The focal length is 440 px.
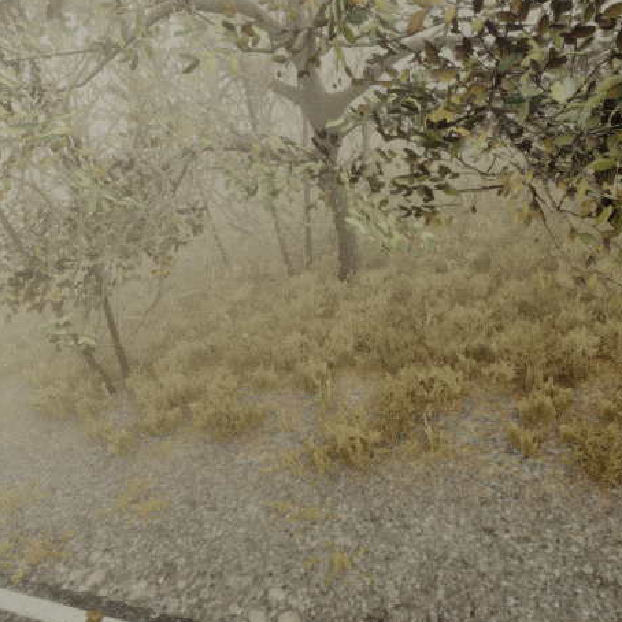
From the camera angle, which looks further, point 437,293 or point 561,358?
point 437,293

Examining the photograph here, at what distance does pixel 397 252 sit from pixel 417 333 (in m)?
2.63

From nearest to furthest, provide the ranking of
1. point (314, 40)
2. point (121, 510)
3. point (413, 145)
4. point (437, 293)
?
point (121, 510)
point (314, 40)
point (437, 293)
point (413, 145)

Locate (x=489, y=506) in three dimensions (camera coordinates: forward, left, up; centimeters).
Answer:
(392, -165, -182)

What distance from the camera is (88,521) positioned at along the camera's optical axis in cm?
463

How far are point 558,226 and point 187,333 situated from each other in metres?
7.06

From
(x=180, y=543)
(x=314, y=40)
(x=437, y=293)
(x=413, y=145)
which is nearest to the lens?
(x=180, y=543)

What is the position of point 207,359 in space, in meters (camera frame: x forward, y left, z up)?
(7.64, 1.83, -0.89)

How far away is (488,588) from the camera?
10.7 ft

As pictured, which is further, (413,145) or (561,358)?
(413,145)

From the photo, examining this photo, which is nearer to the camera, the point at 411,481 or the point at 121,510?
the point at 411,481

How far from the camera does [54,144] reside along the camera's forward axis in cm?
384

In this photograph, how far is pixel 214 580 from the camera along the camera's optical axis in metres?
3.72

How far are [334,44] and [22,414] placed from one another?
7.13 metres

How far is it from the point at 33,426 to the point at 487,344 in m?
6.83

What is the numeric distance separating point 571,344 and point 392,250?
4401 mm

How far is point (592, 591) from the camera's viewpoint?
3.13 meters

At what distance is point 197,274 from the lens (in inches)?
432

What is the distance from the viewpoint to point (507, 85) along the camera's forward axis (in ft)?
11.6

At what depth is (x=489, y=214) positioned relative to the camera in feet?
33.9

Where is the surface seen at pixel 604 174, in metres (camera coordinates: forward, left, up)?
(3.58, -2.28, 1.04)

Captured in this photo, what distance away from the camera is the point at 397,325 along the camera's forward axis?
7514 millimetres

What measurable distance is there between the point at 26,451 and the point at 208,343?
123 inches
